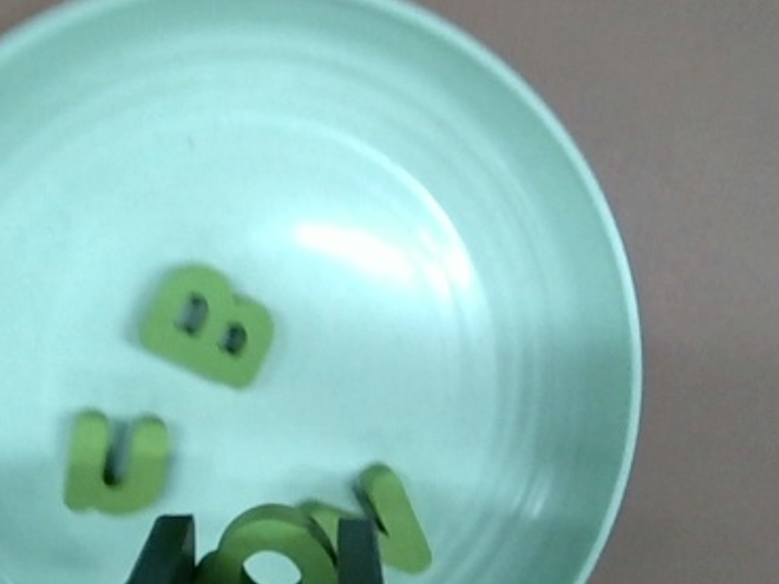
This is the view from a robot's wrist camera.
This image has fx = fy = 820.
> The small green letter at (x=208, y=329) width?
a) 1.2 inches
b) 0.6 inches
a
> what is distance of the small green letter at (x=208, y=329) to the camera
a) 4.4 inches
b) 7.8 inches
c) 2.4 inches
b
